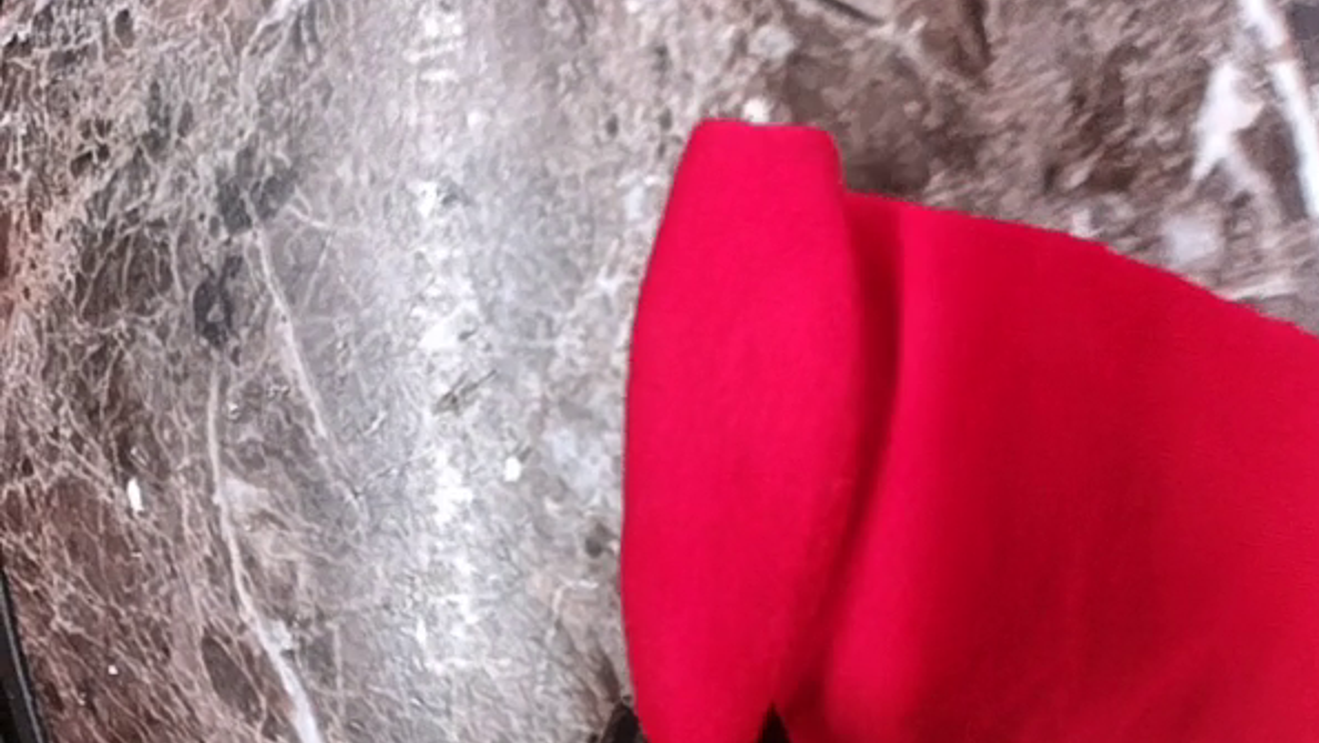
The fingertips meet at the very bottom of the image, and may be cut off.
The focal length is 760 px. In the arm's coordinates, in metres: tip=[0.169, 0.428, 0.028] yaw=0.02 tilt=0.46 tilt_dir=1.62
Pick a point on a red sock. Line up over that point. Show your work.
Red sock: pixel (1047, 528)
Where the gripper would land: (697, 740)
Error right in the picture ~ 0.041 m
Error up in the picture ~ 0.023 m
Picture right, in the arm's axes = (cos(yaw), sin(yaw)) = (cos(0.02), sin(0.02)) = (1.000, 0.020)
Picture up, in the arm's axes = (-sin(yaw), cos(yaw)) = (-0.020, 1.000)
Move = error right * picture right + error up * picture up = 0.041 * (1.000, 0.020) + 0.023 * (-0.020, 1.000) = (0.041, 0.024) m
Goal = tip + move = (0.169, 0.428) + (0.041, 0.024) = (0.210, 0.452) m
Distance to move = sqrt(0.041**2 + 0.024**2) = 0.048 m
Already lined up (within 0.02 m)? 0.048 >= 0.02, so no
